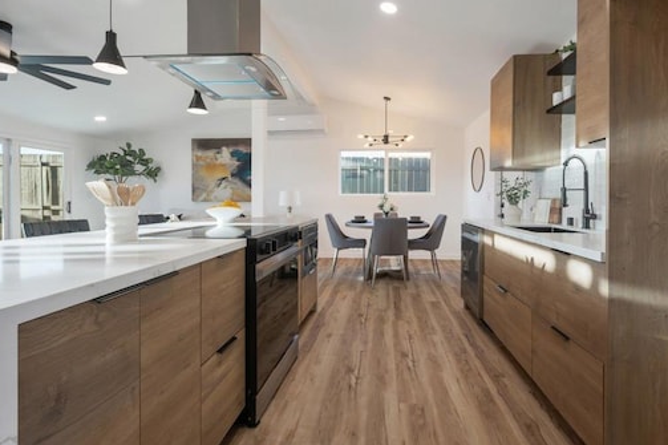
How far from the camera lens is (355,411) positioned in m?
1.90

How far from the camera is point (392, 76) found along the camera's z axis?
14.2 feet

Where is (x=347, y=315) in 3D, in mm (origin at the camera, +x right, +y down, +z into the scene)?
(140, 856, 3404)

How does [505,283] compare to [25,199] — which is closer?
[505,283]

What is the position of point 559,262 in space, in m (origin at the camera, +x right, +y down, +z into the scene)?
(1.08, 0.19, 1.64)

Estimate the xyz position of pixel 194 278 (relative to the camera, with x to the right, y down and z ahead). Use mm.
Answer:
(-478, 188, 1301)

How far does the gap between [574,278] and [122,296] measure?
168 centimetres

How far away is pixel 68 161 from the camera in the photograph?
21.9 ft

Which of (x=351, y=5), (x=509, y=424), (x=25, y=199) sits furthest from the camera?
(x=25, y=199)

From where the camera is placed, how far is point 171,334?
1180mm

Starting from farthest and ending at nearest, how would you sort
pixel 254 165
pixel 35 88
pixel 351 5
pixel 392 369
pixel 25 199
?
1. pixel 25 199
2. pixel 35 88
3. pixel 254 165
4. pixel 351 5
5. pixel 392 369

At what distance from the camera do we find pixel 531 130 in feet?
8.89

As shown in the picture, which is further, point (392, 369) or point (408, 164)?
point (408, 164)

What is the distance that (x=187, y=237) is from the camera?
1.76m

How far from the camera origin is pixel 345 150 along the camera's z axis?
6554 mm

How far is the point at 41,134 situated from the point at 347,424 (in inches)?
268

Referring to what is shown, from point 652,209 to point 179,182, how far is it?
759 cm

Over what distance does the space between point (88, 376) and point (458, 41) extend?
3.29 metres

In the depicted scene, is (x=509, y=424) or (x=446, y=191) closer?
(x=509, y=424)

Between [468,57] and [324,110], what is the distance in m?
3.57

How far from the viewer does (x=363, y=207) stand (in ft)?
21.6

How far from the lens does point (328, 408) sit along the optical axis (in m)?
1.94

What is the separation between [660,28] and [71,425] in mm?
2151
